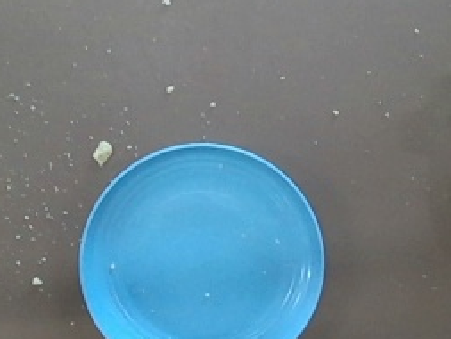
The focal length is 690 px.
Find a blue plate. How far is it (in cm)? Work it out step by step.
Pixel: (200, 250)
Endpoints: (81, 263), (323, 263)
Span in the image = 323 - 81 = 242 px
Physical span ≈ 19.8 cm
Depth = focal length × physical span / span in the image = 690 × 19.8 / 242 = 56.5 cm
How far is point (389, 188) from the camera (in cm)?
57.8
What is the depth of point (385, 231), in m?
0.58
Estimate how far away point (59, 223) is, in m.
0.58
